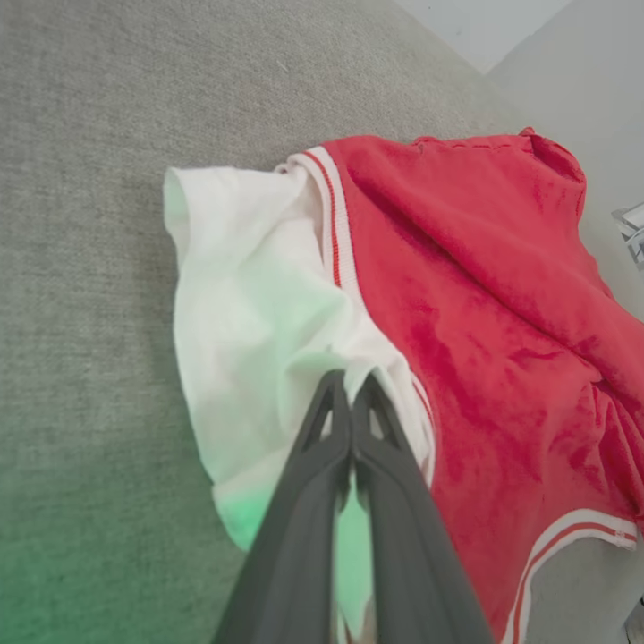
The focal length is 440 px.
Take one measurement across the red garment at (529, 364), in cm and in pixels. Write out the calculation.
Physical size ≈ 24.4 cm
Endpoints: (428, 138), (608, 540)
Size in pixels = √((608 − 428)² + (540 − 138)²) = 440 px
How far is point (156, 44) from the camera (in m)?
0.14
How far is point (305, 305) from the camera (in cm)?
11.9
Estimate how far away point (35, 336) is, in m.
0.09
